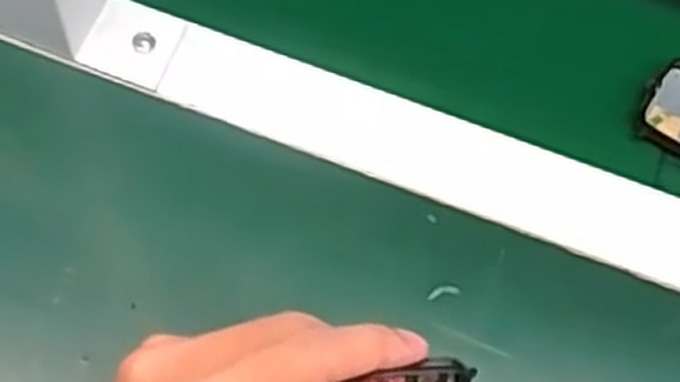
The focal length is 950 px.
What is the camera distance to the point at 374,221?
412mm

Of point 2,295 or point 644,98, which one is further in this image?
point 644,98

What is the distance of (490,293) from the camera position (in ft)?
1.32

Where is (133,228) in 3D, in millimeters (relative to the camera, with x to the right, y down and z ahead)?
(-87, 16, 392)

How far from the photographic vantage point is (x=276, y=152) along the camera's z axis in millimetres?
414

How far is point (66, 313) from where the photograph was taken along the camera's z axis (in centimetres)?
37.9

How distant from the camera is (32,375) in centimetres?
37.0

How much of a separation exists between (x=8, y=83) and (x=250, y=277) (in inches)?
5.41

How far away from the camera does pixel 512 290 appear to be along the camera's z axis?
40.6 centimetres

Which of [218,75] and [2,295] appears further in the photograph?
[218,75]

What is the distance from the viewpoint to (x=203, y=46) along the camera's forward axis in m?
0.44

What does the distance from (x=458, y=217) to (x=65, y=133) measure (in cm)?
17.3

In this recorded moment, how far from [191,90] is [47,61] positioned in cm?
6.5

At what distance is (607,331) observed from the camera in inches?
16.15

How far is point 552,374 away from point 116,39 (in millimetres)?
239

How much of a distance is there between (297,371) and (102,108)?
0.554 ft

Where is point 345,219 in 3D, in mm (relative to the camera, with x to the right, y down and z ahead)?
(2, 13, 412)

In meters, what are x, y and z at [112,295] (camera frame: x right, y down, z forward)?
(-0.095, 0.043, 0.384)

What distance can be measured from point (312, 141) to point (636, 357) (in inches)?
6.99

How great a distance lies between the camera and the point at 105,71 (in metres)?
0.42
